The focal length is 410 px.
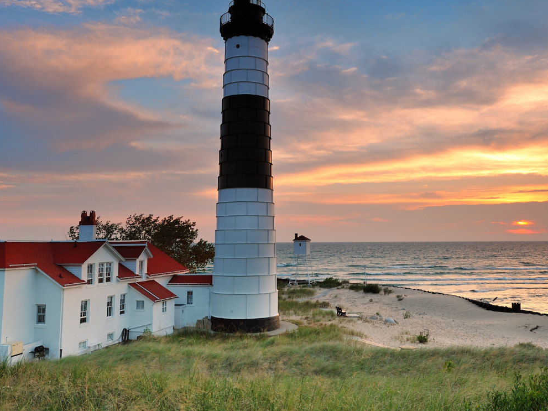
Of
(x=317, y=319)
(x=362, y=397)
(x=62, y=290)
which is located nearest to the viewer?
(x=362, y=397)

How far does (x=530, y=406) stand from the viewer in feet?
16.7

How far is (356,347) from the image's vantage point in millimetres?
16574

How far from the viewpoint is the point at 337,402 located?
18.0ft

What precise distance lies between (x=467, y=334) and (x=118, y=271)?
22.6m

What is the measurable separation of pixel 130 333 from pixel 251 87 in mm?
15329

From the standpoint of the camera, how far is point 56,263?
68.5 ft

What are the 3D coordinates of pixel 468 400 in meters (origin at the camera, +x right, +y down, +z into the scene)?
(2.90, 2.88, 6.18)

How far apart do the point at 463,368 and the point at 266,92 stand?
17.3m

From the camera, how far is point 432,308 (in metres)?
39.1

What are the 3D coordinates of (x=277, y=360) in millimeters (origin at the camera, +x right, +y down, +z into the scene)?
(151, 4986, 13652)

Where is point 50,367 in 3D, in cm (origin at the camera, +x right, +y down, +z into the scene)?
(-452, 327, 887)

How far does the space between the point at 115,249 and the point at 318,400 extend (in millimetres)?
22731

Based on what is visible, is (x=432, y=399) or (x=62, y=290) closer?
(x=432, y=399)

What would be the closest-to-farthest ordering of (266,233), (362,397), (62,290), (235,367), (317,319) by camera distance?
(362,397) → (235,367) → (62,290) → (266,233) → (317,319)

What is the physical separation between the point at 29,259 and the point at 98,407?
1649 centimetres

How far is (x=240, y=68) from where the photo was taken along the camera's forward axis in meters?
23.2

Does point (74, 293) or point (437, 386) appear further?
point (74, 293)

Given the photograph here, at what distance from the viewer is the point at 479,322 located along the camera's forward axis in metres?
32.4

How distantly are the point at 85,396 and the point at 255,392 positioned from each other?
2.23 meters

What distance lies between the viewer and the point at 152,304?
24078 mm

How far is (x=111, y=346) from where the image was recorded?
21.9m

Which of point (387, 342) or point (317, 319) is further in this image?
point (317, 319)
